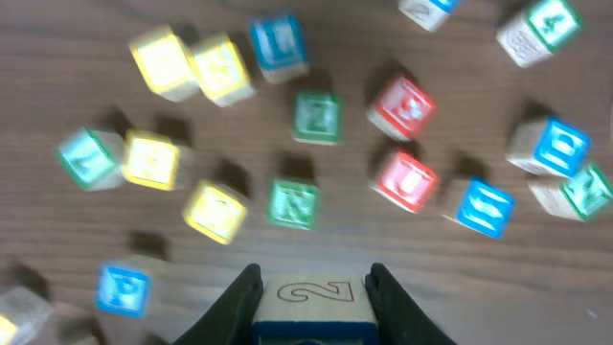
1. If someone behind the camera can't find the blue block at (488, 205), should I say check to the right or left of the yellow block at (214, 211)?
right
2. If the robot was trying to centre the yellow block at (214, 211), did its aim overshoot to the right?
yes
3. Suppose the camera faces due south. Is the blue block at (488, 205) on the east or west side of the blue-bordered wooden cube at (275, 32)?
west
